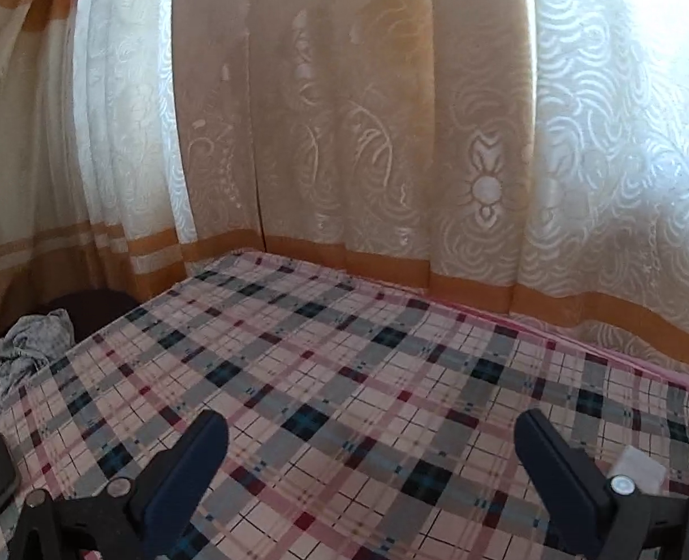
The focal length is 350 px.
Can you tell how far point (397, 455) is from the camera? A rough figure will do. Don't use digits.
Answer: eighteen centimetres
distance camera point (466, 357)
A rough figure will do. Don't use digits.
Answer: twenty-five centimetres
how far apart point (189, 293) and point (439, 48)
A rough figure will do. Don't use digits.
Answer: thirty-five centimetres
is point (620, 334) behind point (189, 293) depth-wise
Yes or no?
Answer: no
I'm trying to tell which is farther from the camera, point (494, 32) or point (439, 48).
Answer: point (439, 48)
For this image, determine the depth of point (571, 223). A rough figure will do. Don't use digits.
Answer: twenty-three centimetres
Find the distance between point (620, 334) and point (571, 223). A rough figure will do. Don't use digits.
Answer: thirteen centimetres
